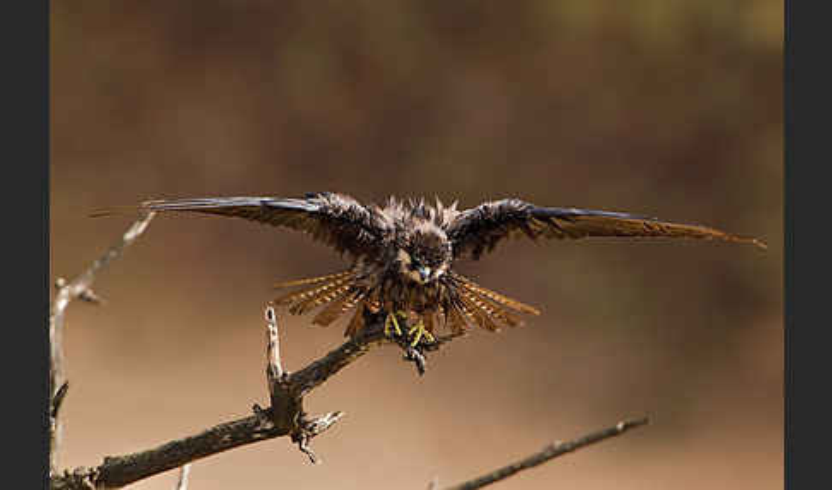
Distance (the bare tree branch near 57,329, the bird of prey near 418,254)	0.60 m.
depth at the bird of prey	1.75 m.
